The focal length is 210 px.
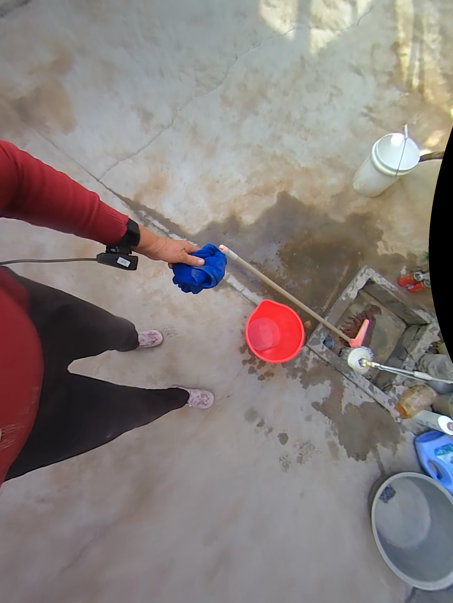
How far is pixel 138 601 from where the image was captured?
37.52 inches

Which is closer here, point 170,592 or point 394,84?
point 170,592

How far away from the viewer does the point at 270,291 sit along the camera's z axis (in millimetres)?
1267

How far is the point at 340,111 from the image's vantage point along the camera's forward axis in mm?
1477

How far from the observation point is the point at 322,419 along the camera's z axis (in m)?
1.103

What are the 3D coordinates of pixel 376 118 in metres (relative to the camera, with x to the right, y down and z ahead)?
(1.063, -1.297, 1.486)

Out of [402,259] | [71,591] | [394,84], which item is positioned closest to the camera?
[71,591]

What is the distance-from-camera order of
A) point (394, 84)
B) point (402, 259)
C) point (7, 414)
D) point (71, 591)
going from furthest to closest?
point (394, 84) > point (402, 259) > point (71, 591) > point (7, 414)

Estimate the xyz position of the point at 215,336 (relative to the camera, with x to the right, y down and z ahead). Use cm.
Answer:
(-6.1, 19.8, 119.1)

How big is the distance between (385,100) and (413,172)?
59.0 centimetres

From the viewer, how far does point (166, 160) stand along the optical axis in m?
1.415

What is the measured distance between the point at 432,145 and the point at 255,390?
6.880ft

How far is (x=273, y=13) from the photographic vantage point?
4.980 feet

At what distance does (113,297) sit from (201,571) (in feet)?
4.733

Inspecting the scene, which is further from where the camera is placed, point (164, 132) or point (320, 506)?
point (164, 132)

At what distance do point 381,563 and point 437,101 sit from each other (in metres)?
2.830

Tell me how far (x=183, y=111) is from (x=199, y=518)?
247.9 centimetres

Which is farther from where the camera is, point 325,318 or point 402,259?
point 402,259

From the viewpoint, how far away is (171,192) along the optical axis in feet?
4.531

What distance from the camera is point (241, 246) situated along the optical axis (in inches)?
52.97

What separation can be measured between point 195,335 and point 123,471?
2.467 feet

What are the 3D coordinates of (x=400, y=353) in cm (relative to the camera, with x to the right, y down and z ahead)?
(102.9, 30.7, 123.5)

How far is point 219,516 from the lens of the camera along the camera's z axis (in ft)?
3.402
